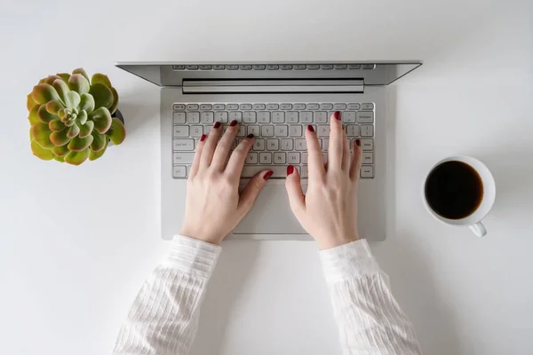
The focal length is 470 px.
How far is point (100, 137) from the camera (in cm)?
57.8
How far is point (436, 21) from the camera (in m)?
0.638
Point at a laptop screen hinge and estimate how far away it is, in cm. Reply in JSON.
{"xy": [274, 86], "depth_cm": 61.7}
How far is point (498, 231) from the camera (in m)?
0.638
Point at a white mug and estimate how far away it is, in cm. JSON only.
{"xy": [483, 203], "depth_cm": 59.9}
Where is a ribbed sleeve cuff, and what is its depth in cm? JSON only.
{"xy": [348, 261], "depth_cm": 59.4}
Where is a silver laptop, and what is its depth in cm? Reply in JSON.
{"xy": [274, 130], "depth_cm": 62.6}
